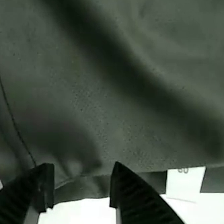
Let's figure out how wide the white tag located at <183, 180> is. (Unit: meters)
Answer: 0.019 m
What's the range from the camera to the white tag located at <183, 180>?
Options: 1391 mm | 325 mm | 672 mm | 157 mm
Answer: 157 mm
